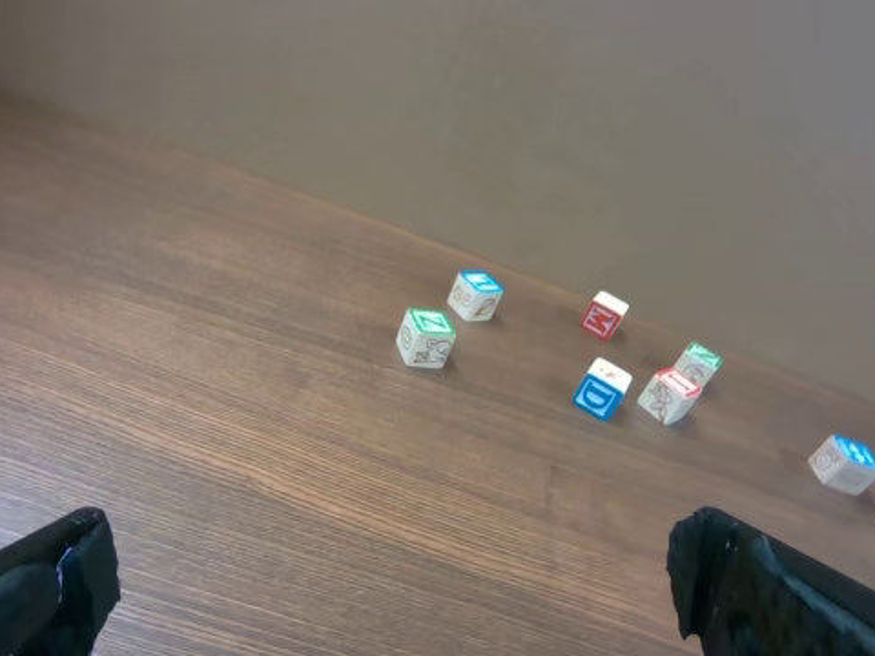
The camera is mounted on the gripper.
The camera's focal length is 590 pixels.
(1) Identify whether the pale cube at x=427, y=334 is left or right of the gripper in the image. Answer in a sentence.
Solution: The pale cube at x=427, y=334 is positioned to the gripper's right.
(2) How far ahead of the fingertips, along the gripper's axis, is the pale cube at x=427, y=334? Use m. No need to be exact. Answer in a sentence.
Solution: Measured along the approach axis, the fingertips are short of the pale cube at x=427, y=334 by 0.30 meters.
